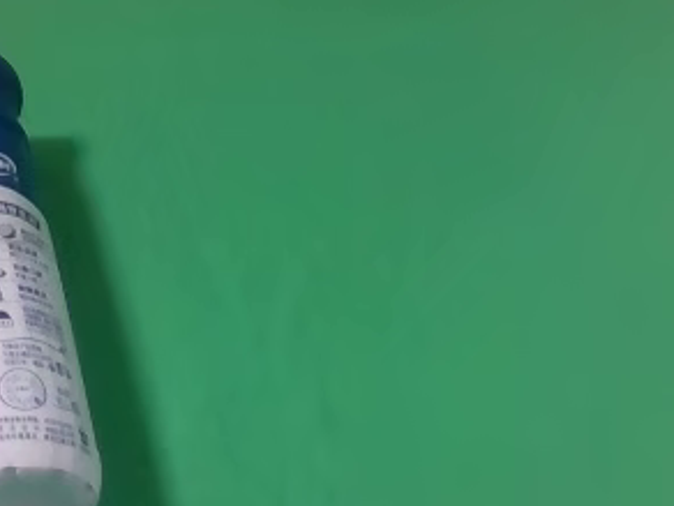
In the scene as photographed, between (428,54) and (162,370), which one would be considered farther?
(428,54)

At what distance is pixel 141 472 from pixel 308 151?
15.0 cm

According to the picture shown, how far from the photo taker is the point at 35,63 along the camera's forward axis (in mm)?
533

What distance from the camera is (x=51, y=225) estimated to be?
479 millimetres

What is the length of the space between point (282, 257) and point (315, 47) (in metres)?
0.109

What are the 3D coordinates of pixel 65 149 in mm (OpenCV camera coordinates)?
(-99, -38, 505)

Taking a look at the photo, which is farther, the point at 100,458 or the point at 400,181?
the point at 400,181

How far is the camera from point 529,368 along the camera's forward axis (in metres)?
0.456

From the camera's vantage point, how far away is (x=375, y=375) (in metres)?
0.450

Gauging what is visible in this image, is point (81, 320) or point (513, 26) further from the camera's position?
point (513, 26)

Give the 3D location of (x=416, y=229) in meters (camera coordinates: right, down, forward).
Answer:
(0.028, -0.008, 0.492)

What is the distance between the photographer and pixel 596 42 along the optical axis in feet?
1.850

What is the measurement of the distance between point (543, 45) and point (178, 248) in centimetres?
17.6

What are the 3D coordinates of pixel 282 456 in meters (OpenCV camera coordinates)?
(-0.016, 0.063, 0.426)

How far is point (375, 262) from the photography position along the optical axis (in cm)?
48.1

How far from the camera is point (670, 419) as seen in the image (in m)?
0.447

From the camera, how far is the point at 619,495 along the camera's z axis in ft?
1.400

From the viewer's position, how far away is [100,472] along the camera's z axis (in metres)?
0.381

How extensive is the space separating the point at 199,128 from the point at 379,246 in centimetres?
8.5

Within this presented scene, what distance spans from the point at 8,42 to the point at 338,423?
0.213 metres

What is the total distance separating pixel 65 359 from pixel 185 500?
0.058 metres
